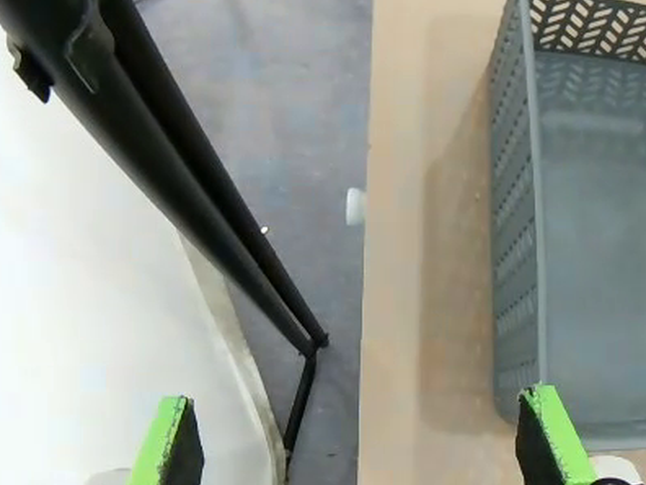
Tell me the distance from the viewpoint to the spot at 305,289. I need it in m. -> 1.296 meters.
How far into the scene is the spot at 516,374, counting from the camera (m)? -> 0.305 meters.
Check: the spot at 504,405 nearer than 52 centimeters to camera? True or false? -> True.
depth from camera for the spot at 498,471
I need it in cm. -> 34.6 centimeters.
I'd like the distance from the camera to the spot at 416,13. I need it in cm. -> 44.6 centimeters.
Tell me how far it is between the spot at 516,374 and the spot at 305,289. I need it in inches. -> 39.5 inches.
